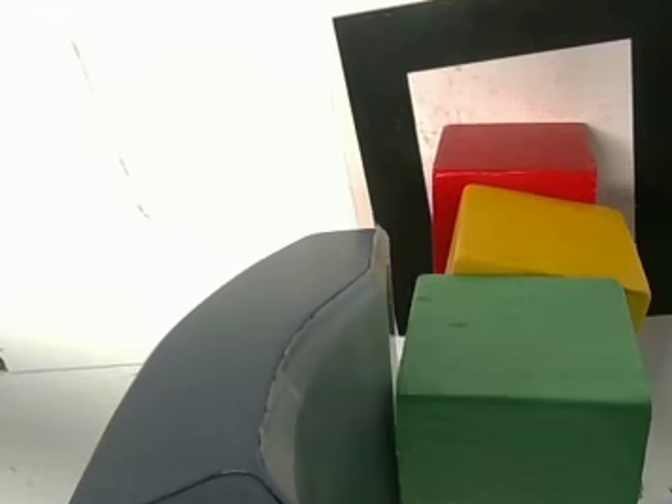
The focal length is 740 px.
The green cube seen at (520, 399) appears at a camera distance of 11.3cm.
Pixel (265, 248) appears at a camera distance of 25.0cm.
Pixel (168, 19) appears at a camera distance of 22.2cm.
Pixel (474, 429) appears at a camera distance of 11.7cm.
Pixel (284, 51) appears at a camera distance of 21.9cm.
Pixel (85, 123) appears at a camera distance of 24.3cm.
